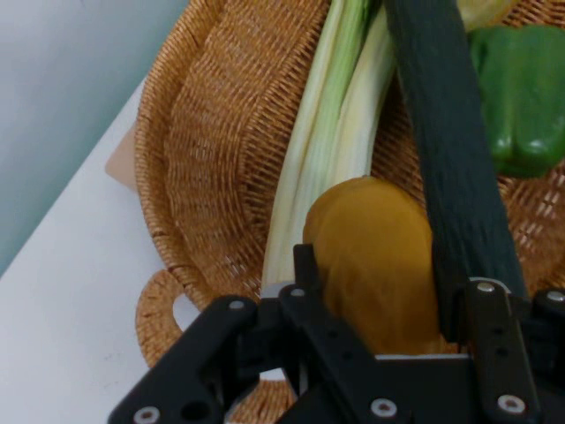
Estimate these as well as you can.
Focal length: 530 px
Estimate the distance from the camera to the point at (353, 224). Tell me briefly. Maybe 0.181 metres.
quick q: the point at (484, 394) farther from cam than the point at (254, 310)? No.
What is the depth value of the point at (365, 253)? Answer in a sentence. The depth is 0.173 metres.
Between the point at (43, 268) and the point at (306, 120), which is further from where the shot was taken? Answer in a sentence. I'd go with the point at (43, 268).
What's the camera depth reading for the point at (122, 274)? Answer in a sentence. I'd estimate 0.421 metres.
